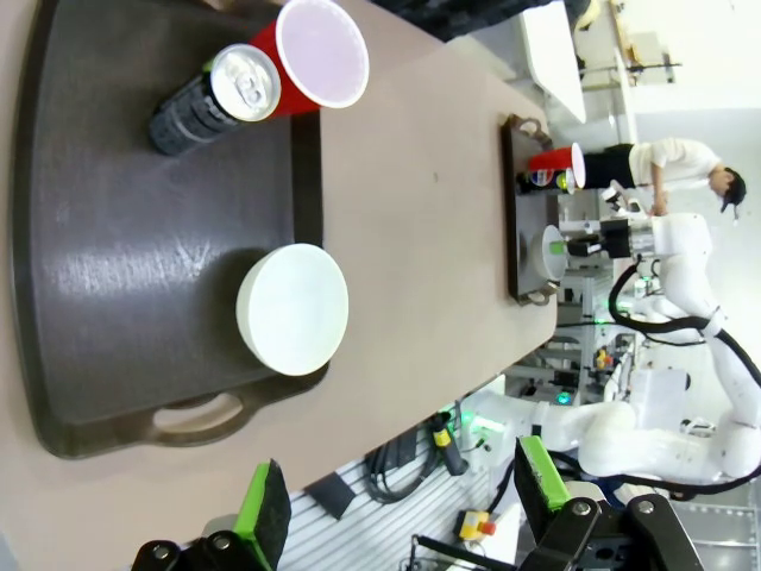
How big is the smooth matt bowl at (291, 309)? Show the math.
Actual size: about 10.9 cm
Edges: (292, 245), (292, 375)
Apparent size = 375 - 245 = 130 px
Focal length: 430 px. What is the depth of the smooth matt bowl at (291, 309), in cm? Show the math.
Distance = focal length * actual size / apparent size = 430 * 10.9 / 130 = 36.1 cm
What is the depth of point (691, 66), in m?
2.649
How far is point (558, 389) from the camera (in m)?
3.025
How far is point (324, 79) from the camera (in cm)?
31.9
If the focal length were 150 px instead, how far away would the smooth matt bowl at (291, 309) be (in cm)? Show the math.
Distance = focal length * actual size / apparent size = 150 * 10.9 / 130 = 12.6 cm
